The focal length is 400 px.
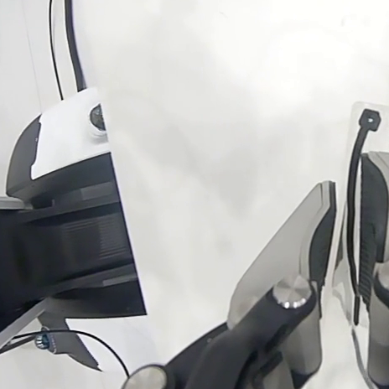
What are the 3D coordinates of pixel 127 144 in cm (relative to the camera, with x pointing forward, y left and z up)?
(25.0, 3.5, 2.8)

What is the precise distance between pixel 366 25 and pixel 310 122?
45mm

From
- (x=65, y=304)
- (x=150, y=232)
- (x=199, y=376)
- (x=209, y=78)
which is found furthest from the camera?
(x=65, y=304)

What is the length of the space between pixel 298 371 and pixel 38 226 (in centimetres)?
81.2

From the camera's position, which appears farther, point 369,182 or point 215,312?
point 215,312

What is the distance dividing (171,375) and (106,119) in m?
0.200

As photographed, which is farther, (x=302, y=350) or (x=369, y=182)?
(x=369, y=182)

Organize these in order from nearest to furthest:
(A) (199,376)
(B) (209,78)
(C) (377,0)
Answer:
(A) (199,376) < (C) (377,0) < (B) (209,78)

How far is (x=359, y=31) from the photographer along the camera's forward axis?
144 mm

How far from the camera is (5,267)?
78.5 cm

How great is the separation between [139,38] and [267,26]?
82 millimetres

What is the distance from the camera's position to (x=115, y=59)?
245mm

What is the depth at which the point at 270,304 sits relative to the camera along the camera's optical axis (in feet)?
0.273

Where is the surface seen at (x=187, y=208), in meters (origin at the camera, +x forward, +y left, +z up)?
(0.224, 0.001, -0.007)

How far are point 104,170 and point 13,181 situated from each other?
0.280 metres

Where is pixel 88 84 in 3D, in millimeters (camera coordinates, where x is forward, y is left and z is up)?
(1441, 322, 352)

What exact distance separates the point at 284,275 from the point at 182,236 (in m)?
0.142

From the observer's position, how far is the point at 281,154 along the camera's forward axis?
0.584 ft

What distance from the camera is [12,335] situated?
724 millimetres

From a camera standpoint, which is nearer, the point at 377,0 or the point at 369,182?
the point at 369,182

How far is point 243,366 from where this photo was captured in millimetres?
74

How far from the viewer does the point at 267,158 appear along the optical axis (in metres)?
0.183

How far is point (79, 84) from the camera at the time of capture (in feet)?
4.829
